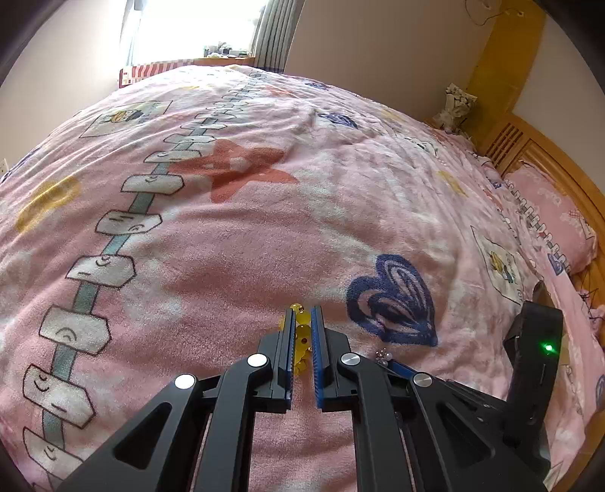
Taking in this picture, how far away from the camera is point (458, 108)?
1.176 m

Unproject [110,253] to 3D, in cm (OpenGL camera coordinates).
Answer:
(-17.8, 0.7, -16.4)

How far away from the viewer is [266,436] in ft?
0.411

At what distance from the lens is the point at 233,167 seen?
0.912 feet

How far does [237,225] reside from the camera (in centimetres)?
22.0

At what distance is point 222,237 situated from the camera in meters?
0.206

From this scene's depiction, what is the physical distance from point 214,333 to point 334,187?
0.241 metres

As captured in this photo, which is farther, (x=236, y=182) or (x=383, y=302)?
(x=236, y=182)

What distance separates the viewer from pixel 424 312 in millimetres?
230

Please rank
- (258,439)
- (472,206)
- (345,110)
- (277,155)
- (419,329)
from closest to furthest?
(258,439), (419,329), (277,155), (472,206), (345,110)

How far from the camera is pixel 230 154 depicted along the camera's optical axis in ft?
0.965

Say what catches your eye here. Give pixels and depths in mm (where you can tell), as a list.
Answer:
- black box (544, 299)
- pink patterned blanket (227, 246): 202 mm
- pink pillow (560, 216)
- yellow bead bracelet (301, 341)

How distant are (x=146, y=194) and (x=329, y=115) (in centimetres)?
57.1

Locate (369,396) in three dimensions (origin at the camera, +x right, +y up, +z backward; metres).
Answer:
(0.021, -0.041, -0.060)

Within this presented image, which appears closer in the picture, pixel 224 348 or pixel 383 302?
pixel 224 348

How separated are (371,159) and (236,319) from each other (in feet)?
1.367

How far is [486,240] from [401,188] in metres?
0.247

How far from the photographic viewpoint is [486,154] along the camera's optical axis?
110.7 cm
